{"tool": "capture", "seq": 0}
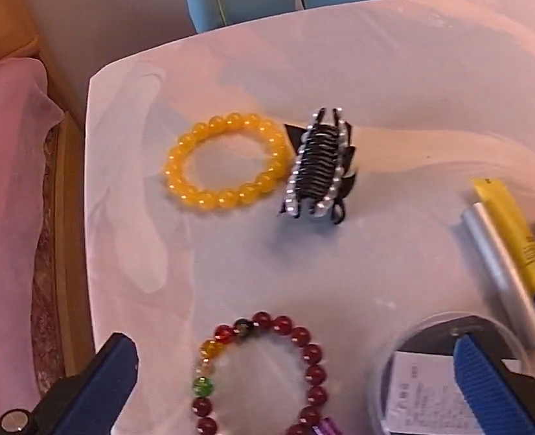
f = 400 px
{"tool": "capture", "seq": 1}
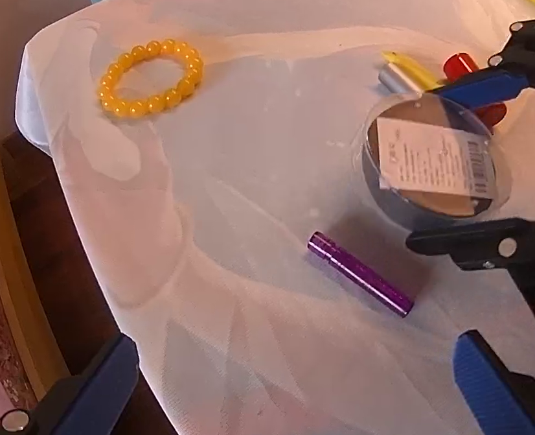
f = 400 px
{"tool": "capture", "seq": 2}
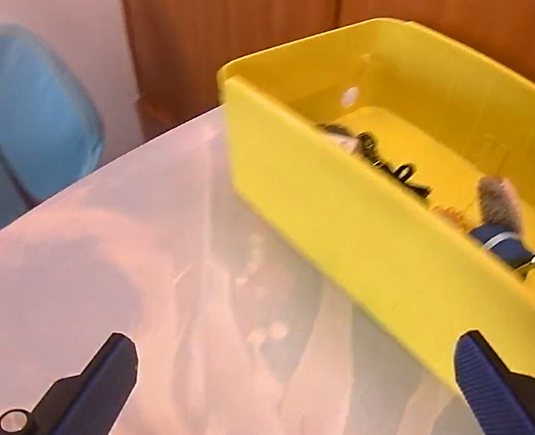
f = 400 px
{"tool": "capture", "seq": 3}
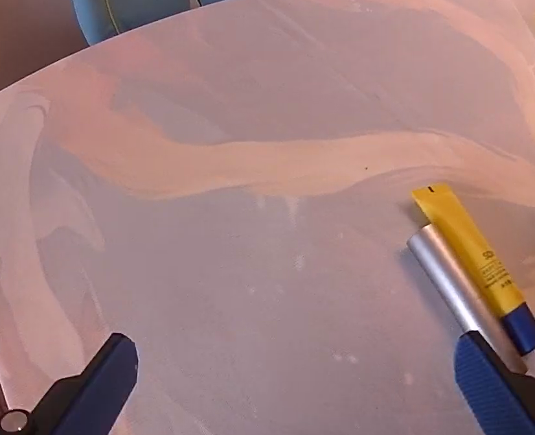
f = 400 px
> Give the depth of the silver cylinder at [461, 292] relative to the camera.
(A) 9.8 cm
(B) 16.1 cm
(B)
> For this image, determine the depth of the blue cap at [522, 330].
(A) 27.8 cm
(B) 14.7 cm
(B)
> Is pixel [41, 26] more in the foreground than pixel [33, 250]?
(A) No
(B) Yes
(A)
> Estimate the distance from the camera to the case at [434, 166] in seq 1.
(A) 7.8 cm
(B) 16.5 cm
(B)
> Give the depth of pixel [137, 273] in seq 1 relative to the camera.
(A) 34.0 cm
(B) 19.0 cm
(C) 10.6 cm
(B)
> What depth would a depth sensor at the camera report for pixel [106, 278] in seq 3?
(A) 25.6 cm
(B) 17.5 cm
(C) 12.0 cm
(B)
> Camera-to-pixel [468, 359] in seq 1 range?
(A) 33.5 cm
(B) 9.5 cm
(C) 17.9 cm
(B)
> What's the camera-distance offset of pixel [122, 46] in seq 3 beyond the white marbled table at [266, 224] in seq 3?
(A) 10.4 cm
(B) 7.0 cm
(B)
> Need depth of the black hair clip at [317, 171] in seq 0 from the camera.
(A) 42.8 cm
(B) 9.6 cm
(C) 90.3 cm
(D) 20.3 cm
(D)
